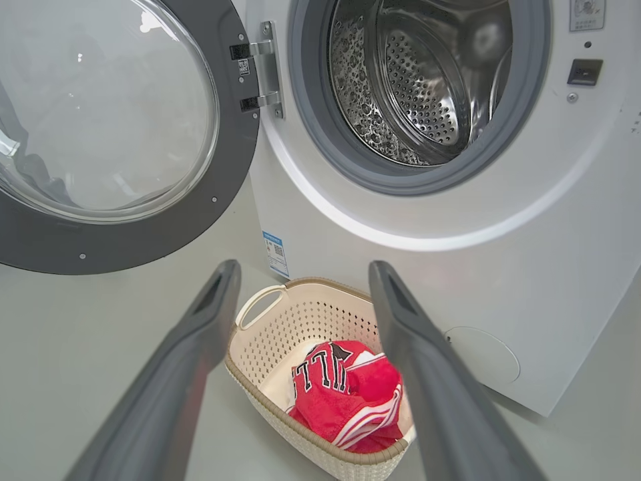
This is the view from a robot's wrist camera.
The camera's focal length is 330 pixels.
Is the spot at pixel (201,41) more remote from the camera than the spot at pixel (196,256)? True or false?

False

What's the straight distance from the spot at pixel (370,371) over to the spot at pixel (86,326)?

70.5cm

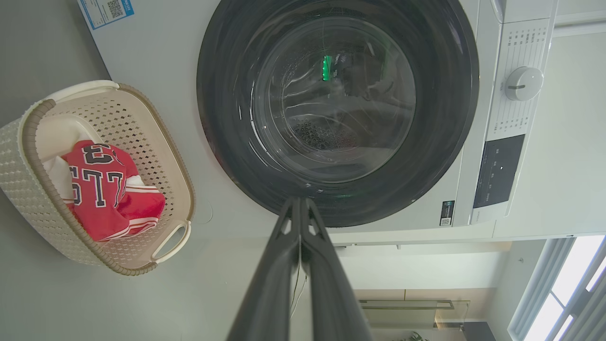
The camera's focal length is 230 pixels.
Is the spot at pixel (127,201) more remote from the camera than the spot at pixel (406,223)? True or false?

False

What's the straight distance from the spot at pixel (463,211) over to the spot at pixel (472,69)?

30.9cm

